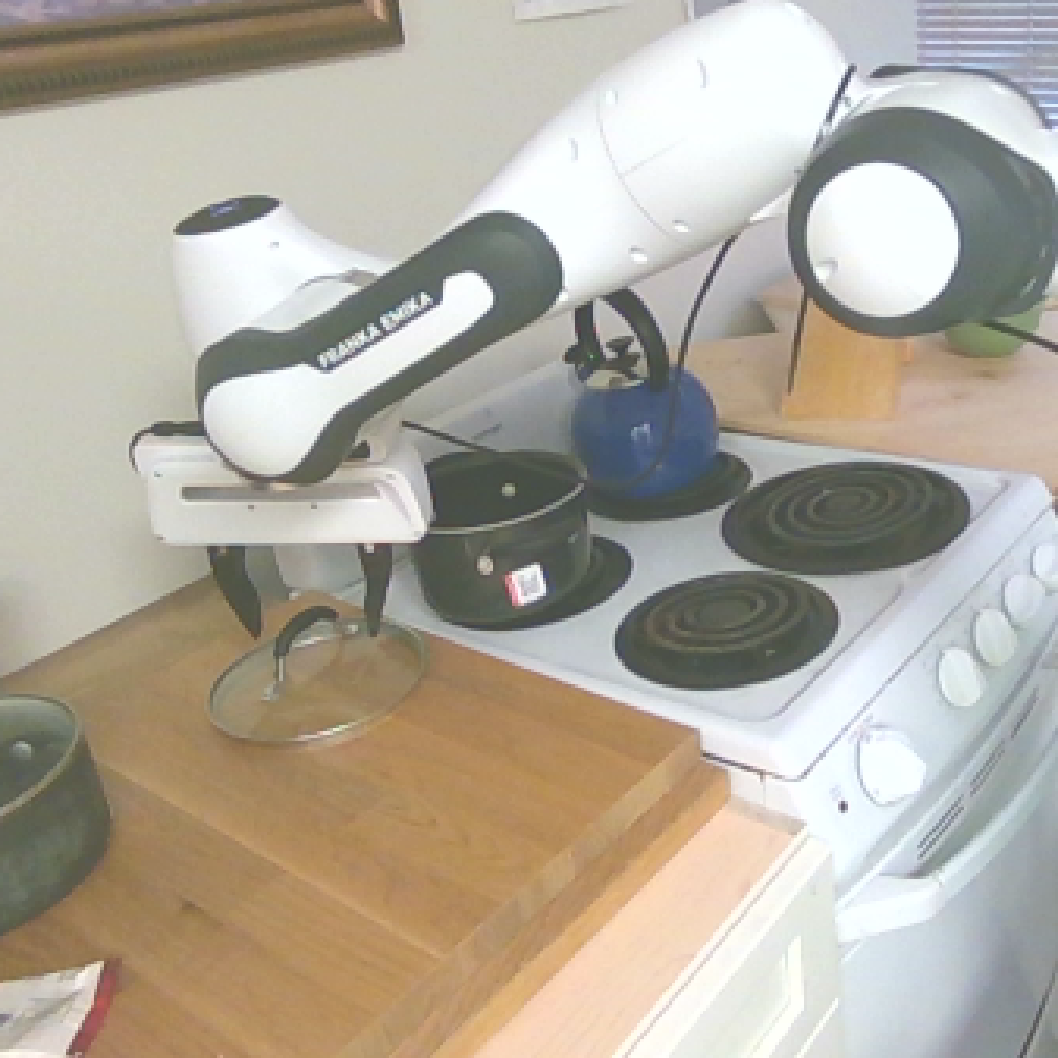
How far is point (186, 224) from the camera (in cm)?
79.2
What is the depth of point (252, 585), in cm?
96.3
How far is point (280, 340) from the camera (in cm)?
70.2
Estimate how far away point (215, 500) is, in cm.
90.1
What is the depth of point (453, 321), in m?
0.673
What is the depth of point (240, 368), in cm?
70.7
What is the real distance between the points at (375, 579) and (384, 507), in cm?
7.3
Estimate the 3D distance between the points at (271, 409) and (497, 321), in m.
0.147
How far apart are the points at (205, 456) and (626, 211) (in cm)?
40.6
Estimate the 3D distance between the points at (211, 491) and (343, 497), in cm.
9.3
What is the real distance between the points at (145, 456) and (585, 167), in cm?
44.2
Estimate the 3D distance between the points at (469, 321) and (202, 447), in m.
0.326
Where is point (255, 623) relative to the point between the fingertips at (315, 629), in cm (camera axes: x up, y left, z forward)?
0.7, 4.0, -1.8
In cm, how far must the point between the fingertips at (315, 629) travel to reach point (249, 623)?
4.9
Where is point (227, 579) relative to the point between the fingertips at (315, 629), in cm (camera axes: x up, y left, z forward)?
4.3, 5.3, -4.1
